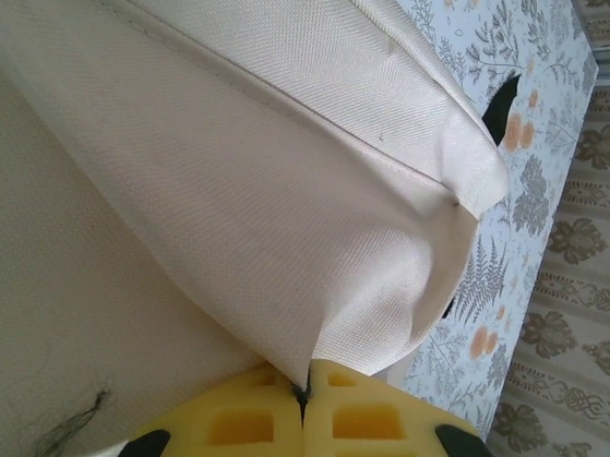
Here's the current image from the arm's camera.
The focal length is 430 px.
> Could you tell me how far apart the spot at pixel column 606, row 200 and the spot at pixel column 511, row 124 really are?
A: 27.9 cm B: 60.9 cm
A
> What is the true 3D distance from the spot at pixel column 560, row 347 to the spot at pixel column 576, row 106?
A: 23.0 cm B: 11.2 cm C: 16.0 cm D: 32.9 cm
D
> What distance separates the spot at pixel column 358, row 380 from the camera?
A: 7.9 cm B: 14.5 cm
A
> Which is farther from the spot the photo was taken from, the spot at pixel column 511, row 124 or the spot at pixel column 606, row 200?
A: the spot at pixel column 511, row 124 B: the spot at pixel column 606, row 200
B
